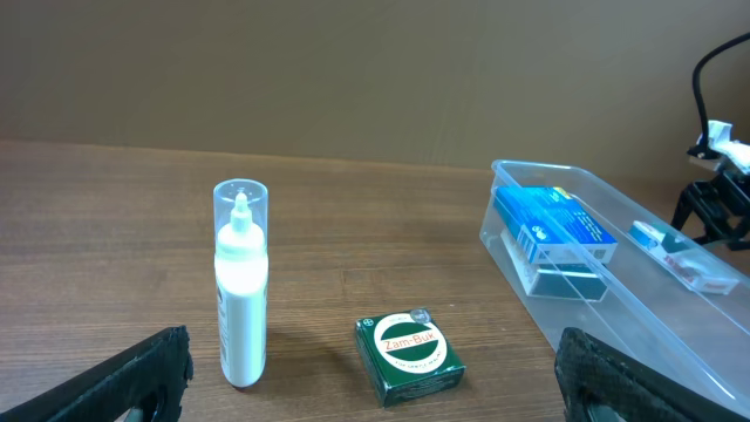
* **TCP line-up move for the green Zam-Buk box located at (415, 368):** Right: 3 cm and down: 14 cm.
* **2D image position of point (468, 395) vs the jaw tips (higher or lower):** Lower.
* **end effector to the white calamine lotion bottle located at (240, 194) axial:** 12 cm.
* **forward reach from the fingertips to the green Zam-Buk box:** 12 cm.
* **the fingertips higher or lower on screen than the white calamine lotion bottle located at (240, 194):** Lower.
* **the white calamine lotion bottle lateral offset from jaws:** Left: 7 cm.
